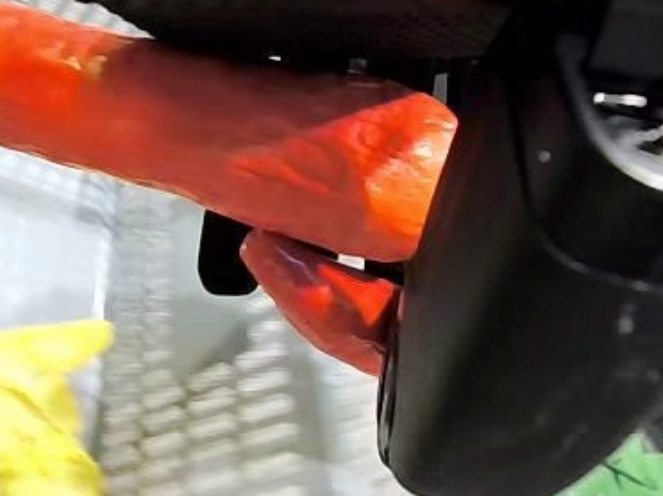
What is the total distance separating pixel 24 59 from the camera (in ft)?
0.323

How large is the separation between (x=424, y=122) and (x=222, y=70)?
3.4cm

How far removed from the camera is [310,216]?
0.087 meters

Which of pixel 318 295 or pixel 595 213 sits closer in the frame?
pixel 595 213

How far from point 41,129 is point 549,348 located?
9.0 cm

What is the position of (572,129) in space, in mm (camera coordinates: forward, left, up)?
(52, -24, 12)

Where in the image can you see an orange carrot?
(118, 106)

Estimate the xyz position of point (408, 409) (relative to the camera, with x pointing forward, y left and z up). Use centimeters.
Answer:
(8.4, -1.2, -2.4)

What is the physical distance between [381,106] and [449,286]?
0.032 m

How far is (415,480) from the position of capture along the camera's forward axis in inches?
3.53

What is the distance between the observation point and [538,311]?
6.1cm

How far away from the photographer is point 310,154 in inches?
3.29

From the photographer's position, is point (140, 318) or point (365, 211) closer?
point (365, 211)

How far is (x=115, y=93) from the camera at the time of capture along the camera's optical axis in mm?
92

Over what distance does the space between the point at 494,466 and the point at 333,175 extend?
0.048 m

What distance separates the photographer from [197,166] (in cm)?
8.9

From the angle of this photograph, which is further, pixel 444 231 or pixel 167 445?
pixel 167 445

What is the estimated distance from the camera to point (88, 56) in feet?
0.312
